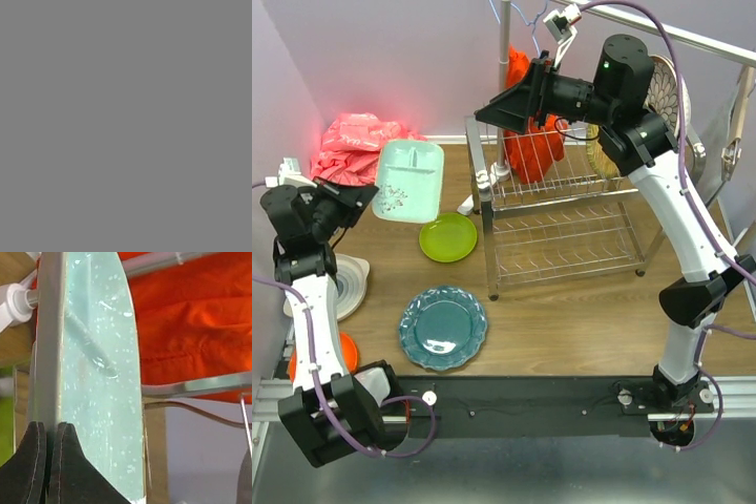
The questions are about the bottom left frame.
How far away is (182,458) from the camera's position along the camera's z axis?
3.518 ft

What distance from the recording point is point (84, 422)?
198 millimetres

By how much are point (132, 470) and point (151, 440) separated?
74.3 centimetres

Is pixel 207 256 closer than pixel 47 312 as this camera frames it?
No

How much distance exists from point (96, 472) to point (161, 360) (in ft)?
1.410

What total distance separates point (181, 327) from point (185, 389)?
6.92 inches

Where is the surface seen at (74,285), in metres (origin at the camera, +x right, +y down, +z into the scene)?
(-0.027, -0.048, 0.207)

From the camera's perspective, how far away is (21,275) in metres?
0.617

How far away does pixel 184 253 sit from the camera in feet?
1.510

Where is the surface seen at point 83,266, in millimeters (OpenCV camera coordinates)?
(-23, -60, 215)

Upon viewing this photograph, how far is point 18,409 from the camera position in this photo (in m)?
0.548

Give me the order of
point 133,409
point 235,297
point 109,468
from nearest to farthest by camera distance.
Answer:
point 109,468 → point 133,409 → point 235,297

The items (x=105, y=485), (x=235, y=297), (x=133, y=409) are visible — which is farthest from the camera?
(x=235, y=297)

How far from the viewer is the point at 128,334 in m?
0.253

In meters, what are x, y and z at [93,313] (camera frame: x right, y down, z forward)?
(-0.018, -0.035, 0.220)

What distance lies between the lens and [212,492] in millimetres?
1013

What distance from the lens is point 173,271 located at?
498 millimetres

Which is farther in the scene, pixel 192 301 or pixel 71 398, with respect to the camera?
pixel 192 301

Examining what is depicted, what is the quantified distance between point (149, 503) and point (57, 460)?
840mm

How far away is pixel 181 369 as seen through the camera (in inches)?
20.28

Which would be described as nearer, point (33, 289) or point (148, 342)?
point (148, 342)

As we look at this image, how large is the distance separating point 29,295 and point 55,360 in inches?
16.58

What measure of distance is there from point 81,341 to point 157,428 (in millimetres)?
837
